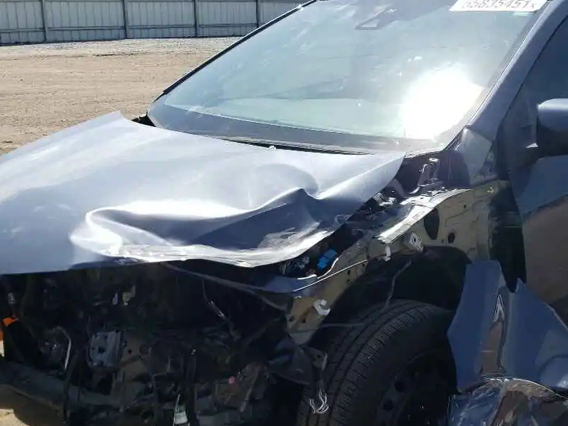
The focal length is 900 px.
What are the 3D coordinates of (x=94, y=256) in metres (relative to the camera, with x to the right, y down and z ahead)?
(-0.52, 0.12, 2.55)

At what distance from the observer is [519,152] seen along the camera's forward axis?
322cm

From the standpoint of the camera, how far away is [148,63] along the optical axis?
69.0 feet

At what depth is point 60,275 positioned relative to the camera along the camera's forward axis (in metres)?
3.10

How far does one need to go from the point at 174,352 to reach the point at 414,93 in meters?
1.40

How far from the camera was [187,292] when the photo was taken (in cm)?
289

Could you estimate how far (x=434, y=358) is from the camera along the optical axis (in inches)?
115

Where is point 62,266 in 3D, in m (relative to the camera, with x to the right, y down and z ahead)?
(-0.61, 0.15, 2.54)

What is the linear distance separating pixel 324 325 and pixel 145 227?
61 cm

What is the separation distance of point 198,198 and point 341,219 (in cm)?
45

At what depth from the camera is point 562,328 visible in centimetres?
298

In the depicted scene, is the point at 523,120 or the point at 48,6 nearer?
the point at 523,120

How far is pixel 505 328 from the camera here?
284 centimetres

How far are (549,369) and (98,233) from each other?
150 cm

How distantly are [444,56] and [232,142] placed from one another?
35.5 inches

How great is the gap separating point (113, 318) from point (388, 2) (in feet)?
6.77

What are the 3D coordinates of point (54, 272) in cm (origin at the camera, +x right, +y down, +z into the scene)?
(-72, 19, 289)

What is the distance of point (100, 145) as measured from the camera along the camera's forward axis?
3545mm

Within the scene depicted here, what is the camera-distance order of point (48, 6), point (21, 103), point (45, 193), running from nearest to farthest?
point (45, 193)
point (21, 103)
point (48, 6)

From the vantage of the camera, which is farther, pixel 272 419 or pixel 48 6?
pixel 48 6

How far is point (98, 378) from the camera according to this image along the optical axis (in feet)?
9.67

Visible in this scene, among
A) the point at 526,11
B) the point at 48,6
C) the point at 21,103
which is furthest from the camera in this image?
the point at 48,6

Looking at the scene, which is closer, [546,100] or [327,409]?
[327,409]
